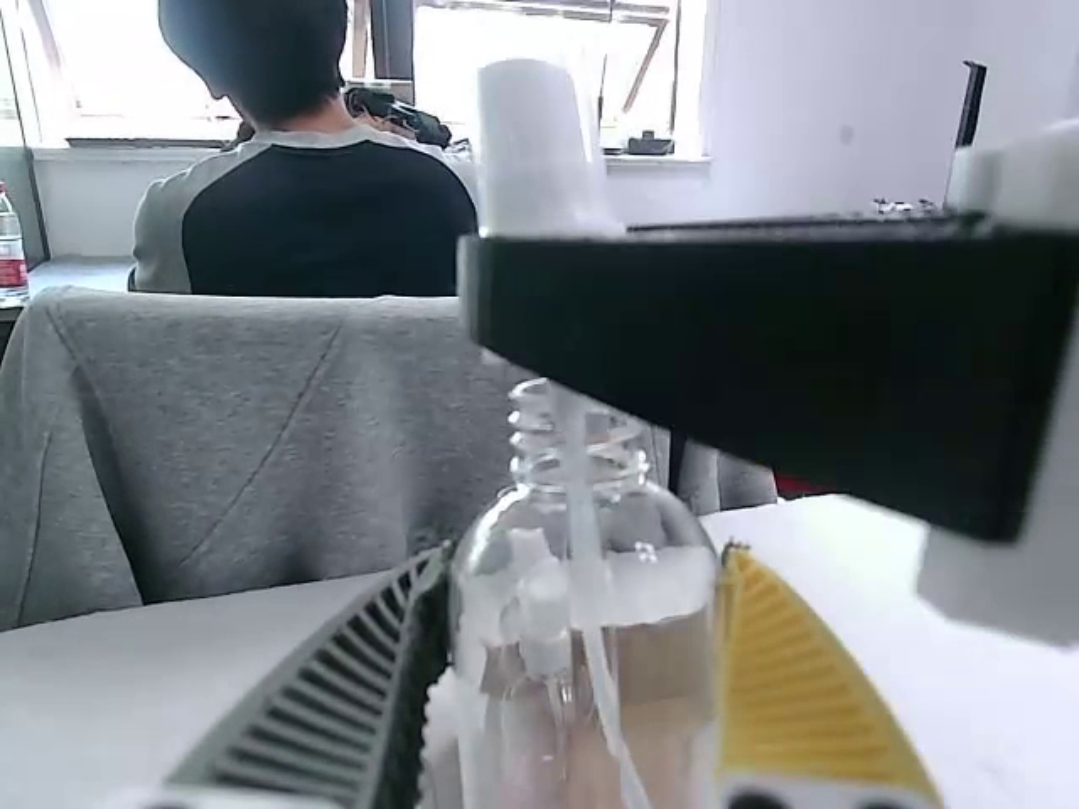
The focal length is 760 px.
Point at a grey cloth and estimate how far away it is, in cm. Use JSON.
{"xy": [199, 445], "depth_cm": 46.7}
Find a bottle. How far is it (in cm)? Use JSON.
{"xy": [530, 597], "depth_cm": 10.9}
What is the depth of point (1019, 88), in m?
2.39
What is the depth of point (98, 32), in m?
2.02
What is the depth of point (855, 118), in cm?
234.1
